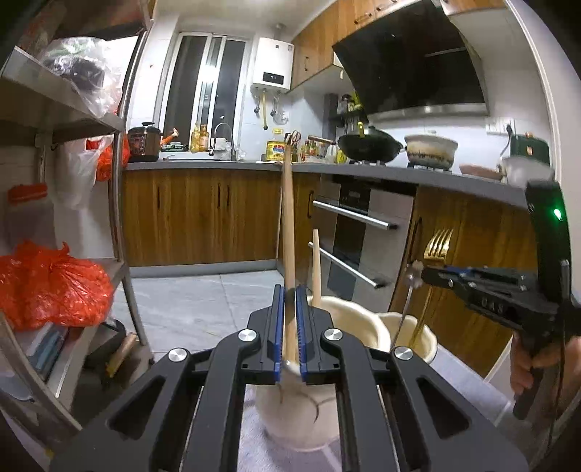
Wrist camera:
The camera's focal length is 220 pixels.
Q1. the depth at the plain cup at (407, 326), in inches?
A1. 7.6 in

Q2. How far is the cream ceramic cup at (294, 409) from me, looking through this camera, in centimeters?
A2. 10.3 cm

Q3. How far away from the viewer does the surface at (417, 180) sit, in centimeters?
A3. 54.9 cm

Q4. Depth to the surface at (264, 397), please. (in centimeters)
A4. 11.7 cm

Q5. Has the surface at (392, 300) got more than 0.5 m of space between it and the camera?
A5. yes

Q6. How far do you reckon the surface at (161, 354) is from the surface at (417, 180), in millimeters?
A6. 1147 mm

